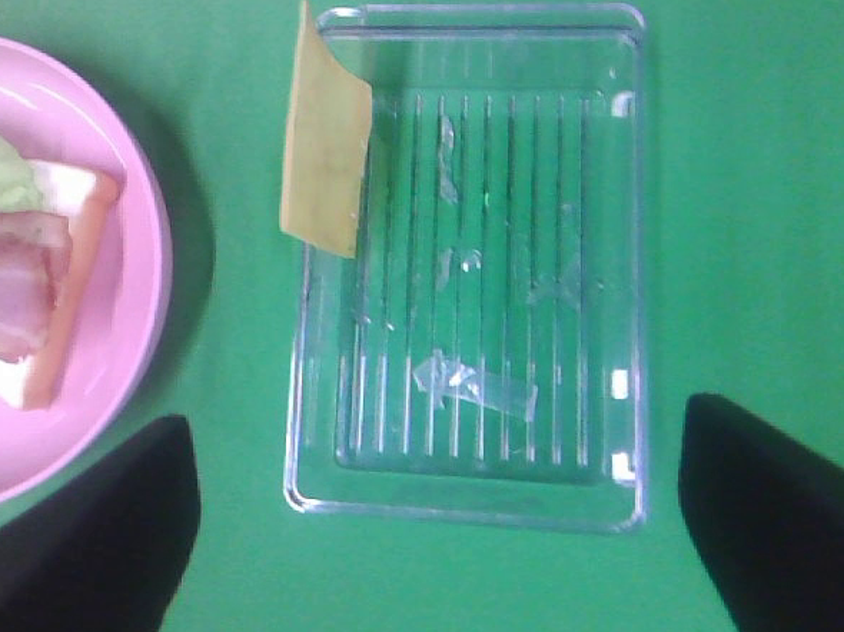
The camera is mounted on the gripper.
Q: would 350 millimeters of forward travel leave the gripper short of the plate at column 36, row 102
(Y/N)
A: N.
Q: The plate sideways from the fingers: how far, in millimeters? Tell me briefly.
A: 181 millimeters left or so.
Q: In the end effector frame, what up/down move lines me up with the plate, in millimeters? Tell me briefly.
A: 24 millimeters up in the tool frame.
